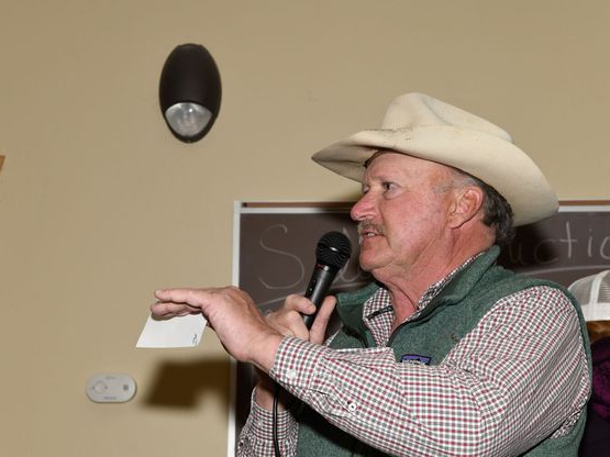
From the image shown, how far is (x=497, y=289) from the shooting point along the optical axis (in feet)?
5.58

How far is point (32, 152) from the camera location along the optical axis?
3.00m

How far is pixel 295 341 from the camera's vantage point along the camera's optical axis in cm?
143

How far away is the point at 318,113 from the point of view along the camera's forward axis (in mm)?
2960

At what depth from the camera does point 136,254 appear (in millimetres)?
2883

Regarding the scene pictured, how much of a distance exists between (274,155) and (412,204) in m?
1.09

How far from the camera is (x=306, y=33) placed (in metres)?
3.03

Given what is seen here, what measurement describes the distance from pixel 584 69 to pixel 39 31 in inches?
73.5

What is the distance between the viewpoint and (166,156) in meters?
2.95

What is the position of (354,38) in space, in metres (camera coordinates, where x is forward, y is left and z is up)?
(3.01, -0.17, 0.64)

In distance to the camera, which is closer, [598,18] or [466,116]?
[466,116]

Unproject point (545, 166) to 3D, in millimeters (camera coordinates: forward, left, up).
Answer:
(2873, -776, 200)

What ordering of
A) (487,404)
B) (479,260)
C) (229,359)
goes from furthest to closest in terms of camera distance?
(229,359), (479,260), (487,404)

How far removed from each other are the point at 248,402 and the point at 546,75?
4.72ft

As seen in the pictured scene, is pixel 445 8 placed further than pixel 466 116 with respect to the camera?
Yes

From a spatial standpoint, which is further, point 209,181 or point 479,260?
point 209,181

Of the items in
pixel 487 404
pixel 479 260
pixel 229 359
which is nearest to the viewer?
pixel 487 404

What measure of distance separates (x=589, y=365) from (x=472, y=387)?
0.42 metres

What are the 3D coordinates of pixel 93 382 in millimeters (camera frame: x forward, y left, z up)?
(2787, 663, -485)

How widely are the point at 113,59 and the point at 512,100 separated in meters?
1.36

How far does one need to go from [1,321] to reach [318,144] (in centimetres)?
118

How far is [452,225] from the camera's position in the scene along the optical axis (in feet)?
6.39

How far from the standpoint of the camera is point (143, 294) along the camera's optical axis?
9.38 ft
